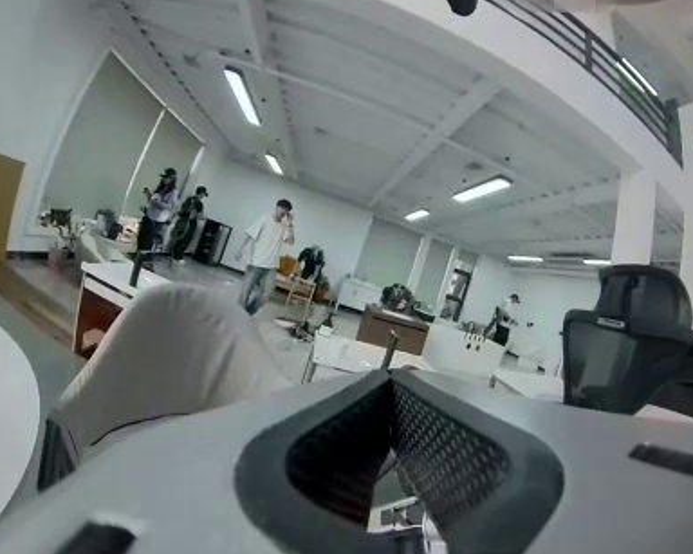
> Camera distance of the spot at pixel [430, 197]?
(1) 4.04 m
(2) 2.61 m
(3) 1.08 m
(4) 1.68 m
(1)
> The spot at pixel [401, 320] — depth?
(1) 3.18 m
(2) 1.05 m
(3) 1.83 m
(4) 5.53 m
(1)
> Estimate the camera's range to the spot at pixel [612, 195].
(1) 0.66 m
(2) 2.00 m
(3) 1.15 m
(2)
